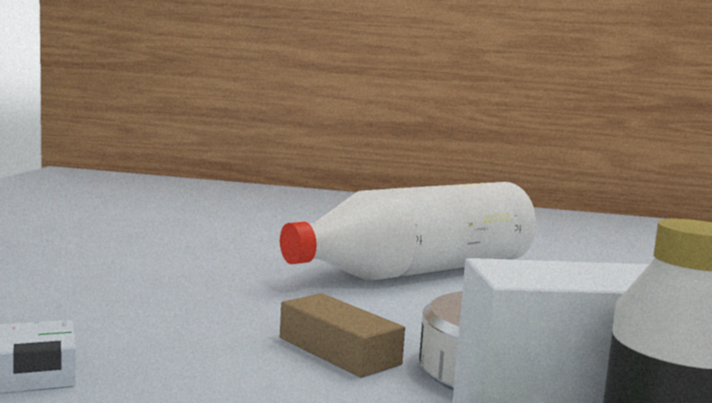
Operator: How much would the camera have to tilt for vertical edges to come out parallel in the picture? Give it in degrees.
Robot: 11
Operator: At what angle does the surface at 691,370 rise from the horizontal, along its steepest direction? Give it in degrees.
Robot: 89
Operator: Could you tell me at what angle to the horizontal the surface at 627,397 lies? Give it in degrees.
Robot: 90
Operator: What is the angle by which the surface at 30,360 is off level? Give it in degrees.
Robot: 90
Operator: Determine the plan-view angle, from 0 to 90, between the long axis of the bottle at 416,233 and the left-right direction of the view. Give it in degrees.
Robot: 35
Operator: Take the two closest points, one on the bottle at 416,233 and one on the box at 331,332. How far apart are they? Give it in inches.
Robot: 2.6
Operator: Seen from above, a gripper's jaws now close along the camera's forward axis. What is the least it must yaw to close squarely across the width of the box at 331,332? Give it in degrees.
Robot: 47
